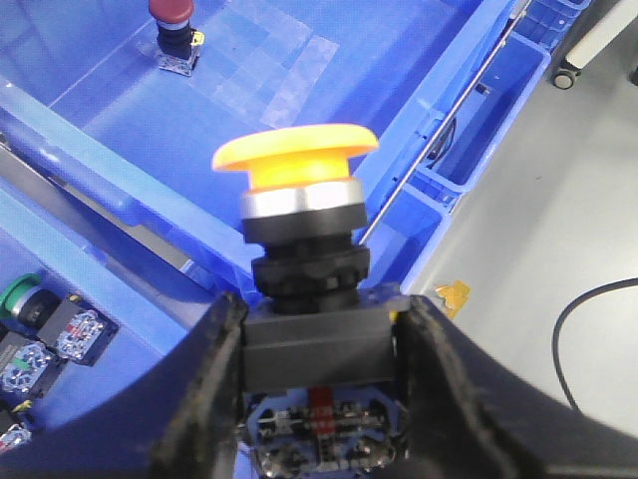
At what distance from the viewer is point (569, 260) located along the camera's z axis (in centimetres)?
119.3

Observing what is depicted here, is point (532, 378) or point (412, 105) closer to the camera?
point (412, 105)

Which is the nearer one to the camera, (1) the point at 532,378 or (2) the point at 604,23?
(1) the point at 532,378

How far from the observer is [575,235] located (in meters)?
1.224

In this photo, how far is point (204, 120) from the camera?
471mm

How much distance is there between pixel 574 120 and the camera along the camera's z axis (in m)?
1.387

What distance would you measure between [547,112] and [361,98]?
1.091 metres

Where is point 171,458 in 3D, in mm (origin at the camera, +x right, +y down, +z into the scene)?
(-17, 28, 57)

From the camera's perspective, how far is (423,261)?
0.819 m

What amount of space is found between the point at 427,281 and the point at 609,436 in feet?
3.767

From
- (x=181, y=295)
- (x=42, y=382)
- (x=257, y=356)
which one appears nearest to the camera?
(x=257, y=356)

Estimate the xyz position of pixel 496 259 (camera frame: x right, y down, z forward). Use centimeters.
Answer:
(42.9, 9.9, 119.6)

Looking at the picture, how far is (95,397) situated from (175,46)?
322 millimetres

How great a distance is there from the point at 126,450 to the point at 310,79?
0.484 m

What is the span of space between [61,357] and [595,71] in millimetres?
1589

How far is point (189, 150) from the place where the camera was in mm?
456

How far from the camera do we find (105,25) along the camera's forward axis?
0.405 metres

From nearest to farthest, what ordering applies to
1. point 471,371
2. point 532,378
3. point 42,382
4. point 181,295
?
point 471,371, point 42,382, point 181,295, point 532,378

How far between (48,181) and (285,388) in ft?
1.364

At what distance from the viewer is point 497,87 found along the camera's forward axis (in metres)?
1.170

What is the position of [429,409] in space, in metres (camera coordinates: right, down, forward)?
(0.019, 0.034, 0.088)

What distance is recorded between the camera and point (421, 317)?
99 mm
